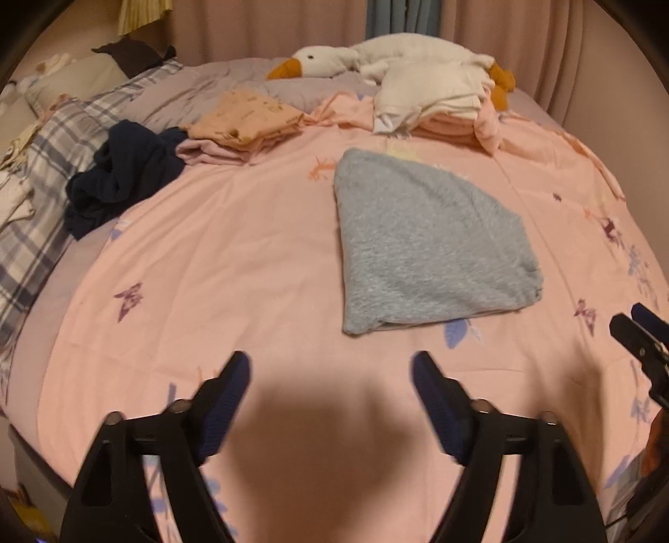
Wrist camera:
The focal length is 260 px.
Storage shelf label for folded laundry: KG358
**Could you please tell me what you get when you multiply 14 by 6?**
84

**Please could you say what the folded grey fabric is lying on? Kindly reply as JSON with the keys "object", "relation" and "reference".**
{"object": "folded grey fabric", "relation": "on", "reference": "pink printed sheet"}

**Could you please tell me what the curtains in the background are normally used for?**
Blocking light and giving privacy

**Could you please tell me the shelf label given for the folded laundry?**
KG358

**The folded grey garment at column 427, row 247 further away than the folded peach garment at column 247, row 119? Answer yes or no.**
no

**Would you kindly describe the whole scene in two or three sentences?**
A bed is covered with a pink printed sheet, and several pieces of clothing, some folded and some crumpled, are lying on it. A white plush goose rests towards the back, in front of pink curtains. Dark gripper jaws reach in from the bottom of the view.

